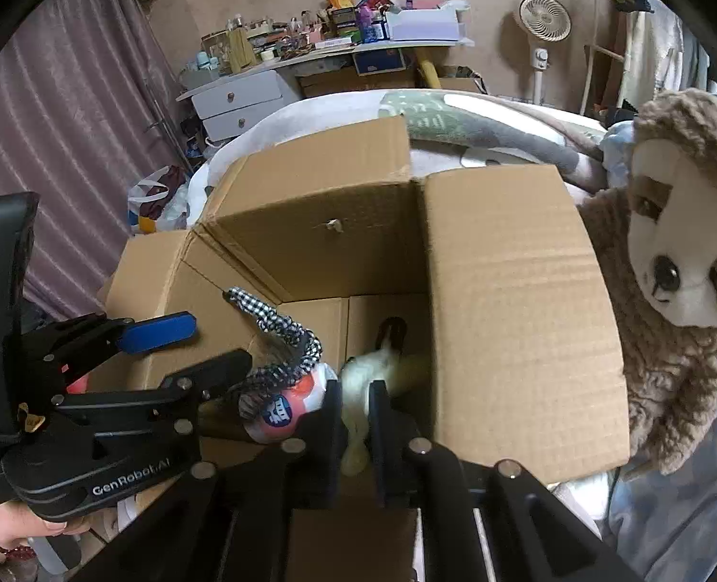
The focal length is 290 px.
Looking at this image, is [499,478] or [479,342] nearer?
[499,478]

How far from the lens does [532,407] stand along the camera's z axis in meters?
0.10

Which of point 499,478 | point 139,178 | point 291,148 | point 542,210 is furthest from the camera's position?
point 139,178

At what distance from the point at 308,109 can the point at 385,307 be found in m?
0.31

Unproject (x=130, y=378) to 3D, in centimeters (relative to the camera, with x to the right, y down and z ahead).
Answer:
(-16.4, 6.1, 15.6)

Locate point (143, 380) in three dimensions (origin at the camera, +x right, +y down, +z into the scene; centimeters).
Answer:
(-15.2, 6.1, 15.8)

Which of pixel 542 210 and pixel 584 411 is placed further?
pixel 542 210

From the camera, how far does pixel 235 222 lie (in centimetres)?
20.6

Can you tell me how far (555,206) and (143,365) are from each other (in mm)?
286

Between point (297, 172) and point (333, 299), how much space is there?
14.9 centimetres

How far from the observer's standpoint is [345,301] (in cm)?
31.0

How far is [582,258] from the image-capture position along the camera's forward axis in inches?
4.72

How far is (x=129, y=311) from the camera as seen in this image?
0.18 meters

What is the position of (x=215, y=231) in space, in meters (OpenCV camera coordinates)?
(-0.115, -0.049, 0.213)

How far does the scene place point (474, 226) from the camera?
14.3 cm

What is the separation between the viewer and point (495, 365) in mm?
112

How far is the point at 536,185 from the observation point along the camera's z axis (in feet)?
0.48

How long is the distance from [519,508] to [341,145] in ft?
0.77

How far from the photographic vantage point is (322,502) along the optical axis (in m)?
0.06

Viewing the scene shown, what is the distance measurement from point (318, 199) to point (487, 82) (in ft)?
5.42

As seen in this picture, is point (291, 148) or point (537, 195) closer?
point (537, 195)

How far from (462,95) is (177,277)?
0.41 metres

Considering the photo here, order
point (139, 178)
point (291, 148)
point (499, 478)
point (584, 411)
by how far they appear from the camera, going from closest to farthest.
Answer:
1. point (499, 478)
2. point (584, 411)
3. point (291, 148)
4. point (139, 178)
